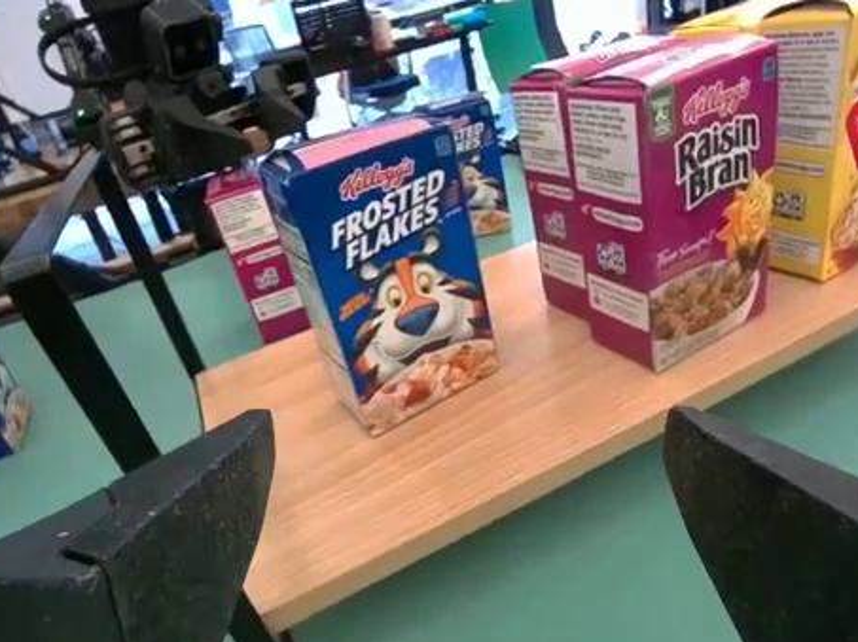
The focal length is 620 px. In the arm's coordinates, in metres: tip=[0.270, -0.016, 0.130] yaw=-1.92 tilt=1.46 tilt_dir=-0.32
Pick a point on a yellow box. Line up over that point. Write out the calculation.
Yellow box: at (857, 44)
Where the gripper would land: below the image
Gap right in the image: about 0.167 m
Gap up in the image: about 0.180 m
Image right, in the arm's axes = (cos(yaw), sin(yaw)) = (cos(-1.92), sin(-1.92)) = (-0.342, -0.940)
Image up, in the arm's axes = (-sin(yaw), cos(yaw)) = (0.940, -0.342)
Move = gap right * image right + gap up * image up = 0.167 * (-0.342, -0.940) + 0.180 * (0.940, -0.342) = (0.112, -0.219) m
Goal = tip + move = (0.270, -0.016) + (0.112, -0.219) = (0.382, -0.235) m
Length of the move = sqrt(0.112^2 + (-0.219)^2) = 0.246 m
Lined up to begin with (within 0.02 m)? 0.246 >= 0.02, so no
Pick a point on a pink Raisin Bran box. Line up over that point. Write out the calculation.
Pink Raisin Bran box: at (671, 114)
Where the gripper would land: below the image
Gap right in the image: about 0.082 m
Gap up in the image: about 0.141 m
Image right, in the arm's axes = (cos(yaw), sin(yaw)) = (cos(-1.92), sin(-1.92)) = (-0.342, -0.940)
Image up, in the arm's axes = (-sin(yaw), cos(yaw)) = (0.940, -0.342)
Move = gap right * image right + gap up * image up = 0.082 * (-0.342, -0.940) + 0.141 * (0.940, -0.342) = (0.104, -0.125) m
Goal = tip + move = (0.270, -0.016) + (0.104, -0.125) = (0.374, -0.141) m
Length of the move = sqrt(0.104^2 + (-0.125)^2) = 0.163 m
Lined up to begin with (within 0.02 m)? 0.163 >= 0.02, so no
